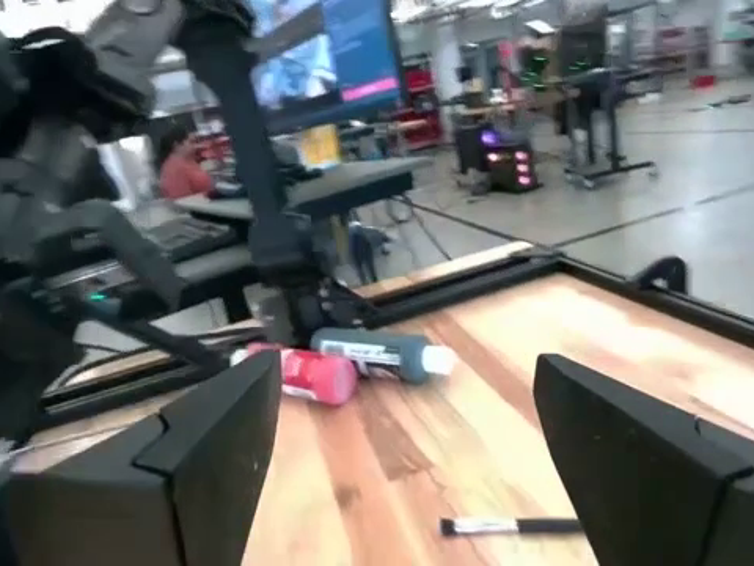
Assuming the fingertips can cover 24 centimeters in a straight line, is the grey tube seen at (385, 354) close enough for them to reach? no
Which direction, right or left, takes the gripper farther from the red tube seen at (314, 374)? right
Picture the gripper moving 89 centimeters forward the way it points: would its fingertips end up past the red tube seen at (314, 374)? yes
